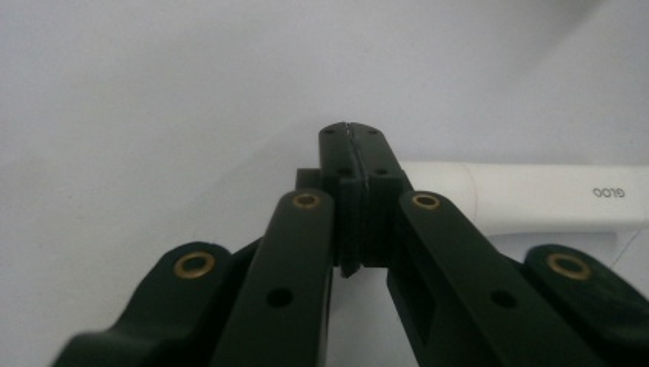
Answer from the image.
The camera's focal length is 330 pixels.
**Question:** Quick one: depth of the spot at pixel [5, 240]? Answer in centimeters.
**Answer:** The camera is 9.8 centimeters from the spot at pixel [5, 240].

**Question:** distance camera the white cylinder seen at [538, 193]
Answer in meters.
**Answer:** The white cylinder seen at [538, 193] sits about 0.099 meters away.

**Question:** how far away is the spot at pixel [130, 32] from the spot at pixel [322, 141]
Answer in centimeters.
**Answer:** Around 8.9 centimeters.

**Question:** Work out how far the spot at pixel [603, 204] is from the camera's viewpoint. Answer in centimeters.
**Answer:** 10.0 centimeters from the camera.

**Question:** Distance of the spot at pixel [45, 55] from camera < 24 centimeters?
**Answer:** Yes.

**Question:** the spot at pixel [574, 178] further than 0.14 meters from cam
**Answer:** No.

